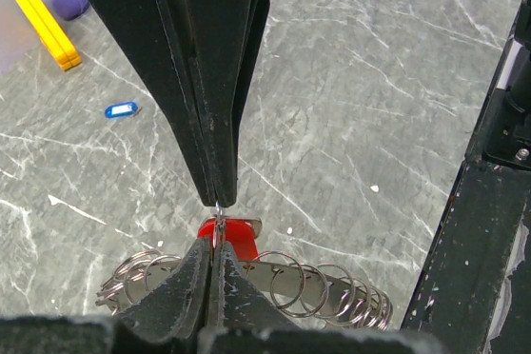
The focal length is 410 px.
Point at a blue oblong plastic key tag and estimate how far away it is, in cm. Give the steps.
Location: (126, 108)
Edges: (104, 113), (137, 106)
Size in pixels = √((137 - 104)² + (113 - 106)²) = 34 px
True size ≈ 4.9 cm
Depth = focal length × true size / size in pixels = 410 × 4.9 / 34 = 59.1 cm
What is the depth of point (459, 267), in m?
0.39
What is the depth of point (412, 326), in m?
0.37
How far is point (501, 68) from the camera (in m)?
0.52
